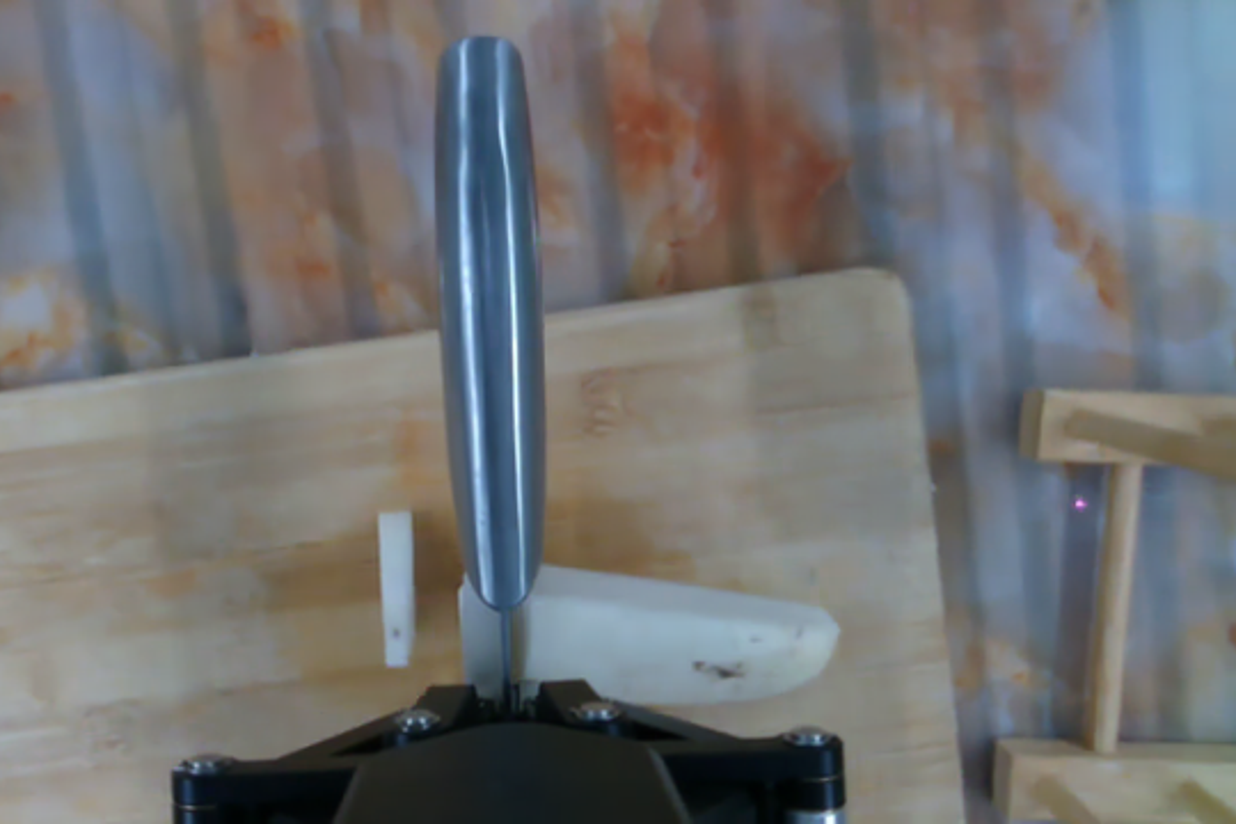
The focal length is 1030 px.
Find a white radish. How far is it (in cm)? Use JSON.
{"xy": [667, 635], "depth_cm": 25.4}
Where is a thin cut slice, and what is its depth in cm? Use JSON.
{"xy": [394, 589], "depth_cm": 29.0}
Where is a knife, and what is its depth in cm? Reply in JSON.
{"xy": [490, 344], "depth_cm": 16.1}
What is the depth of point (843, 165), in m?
0.317
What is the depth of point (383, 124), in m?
0.318
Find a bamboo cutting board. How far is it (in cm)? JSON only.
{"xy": [76, 527], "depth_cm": 31.5}
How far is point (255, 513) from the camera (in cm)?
31.3
